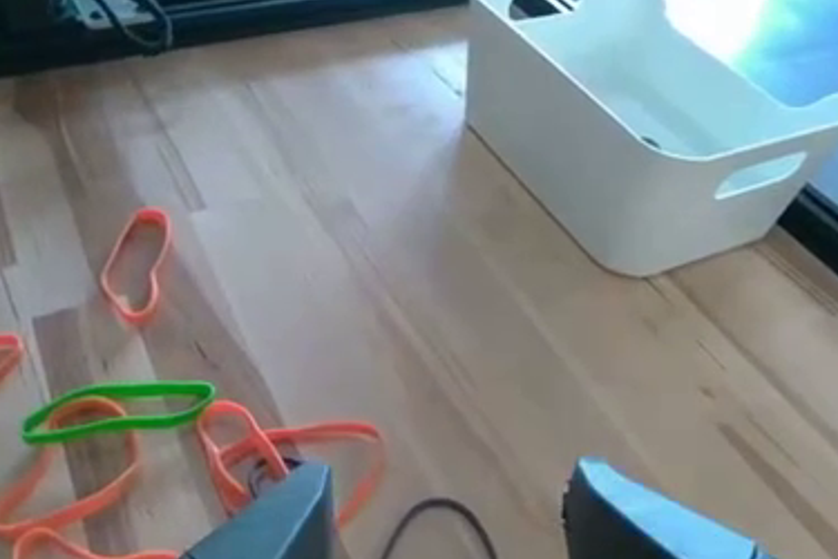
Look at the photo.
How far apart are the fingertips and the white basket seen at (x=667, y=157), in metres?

Roughly 0.264m.

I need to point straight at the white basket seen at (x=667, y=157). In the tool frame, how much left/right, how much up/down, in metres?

0.112m to the right; 0.030m up.

